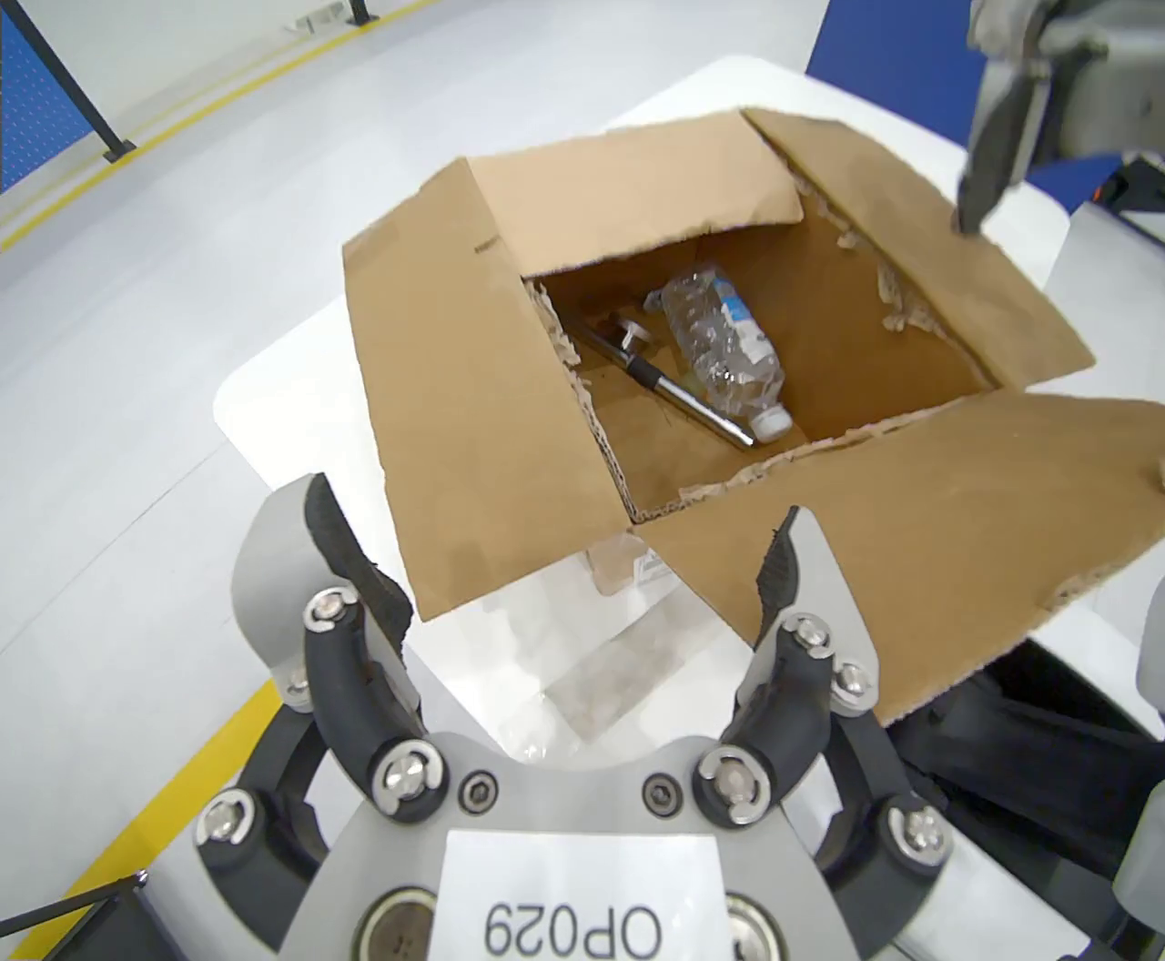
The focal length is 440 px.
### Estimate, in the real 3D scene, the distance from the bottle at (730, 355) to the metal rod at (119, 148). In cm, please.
280.4cm

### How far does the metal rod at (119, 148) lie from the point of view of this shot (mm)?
1667mm

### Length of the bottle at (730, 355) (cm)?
18.1cm

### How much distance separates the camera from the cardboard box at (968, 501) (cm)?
18.4cm

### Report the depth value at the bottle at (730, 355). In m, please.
0.390m

